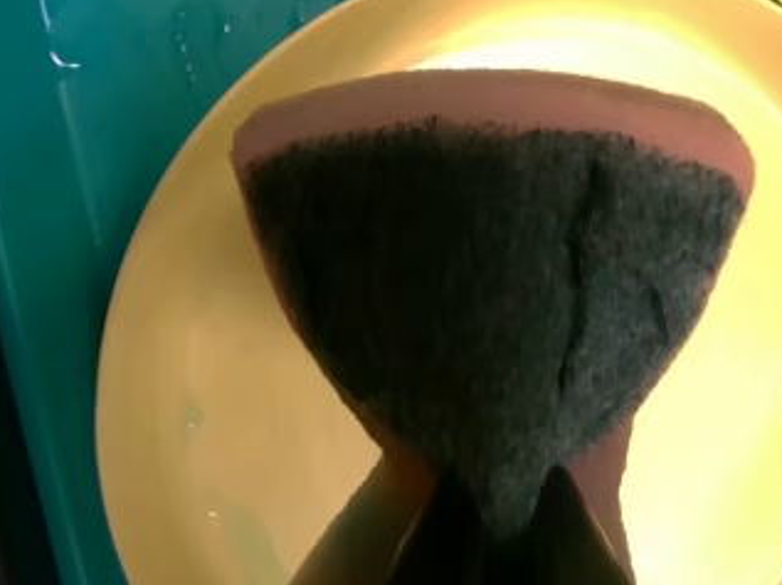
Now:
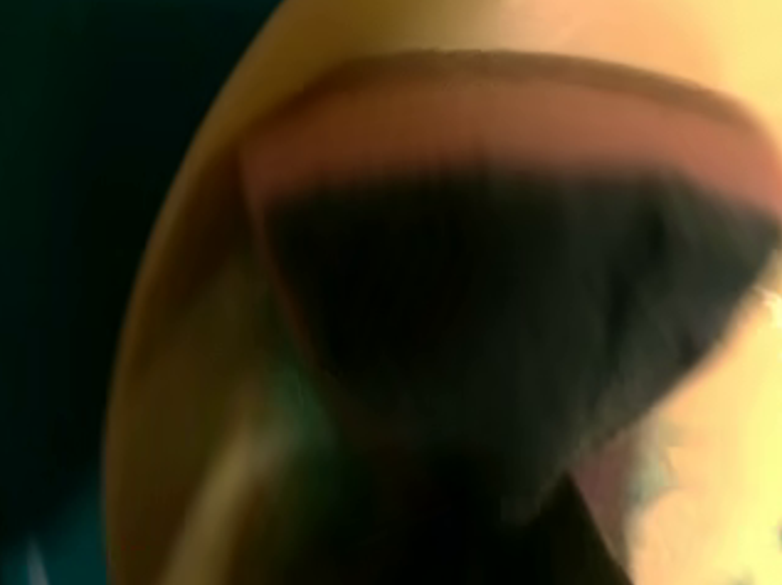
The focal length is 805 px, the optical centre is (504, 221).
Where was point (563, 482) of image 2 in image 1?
on the gripper
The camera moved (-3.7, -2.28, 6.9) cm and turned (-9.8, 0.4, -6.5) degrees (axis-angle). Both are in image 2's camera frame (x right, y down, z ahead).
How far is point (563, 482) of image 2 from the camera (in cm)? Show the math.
In image 1: it moves with the camera, so can't triangulate
Depth by eye ~ 9.0 cm
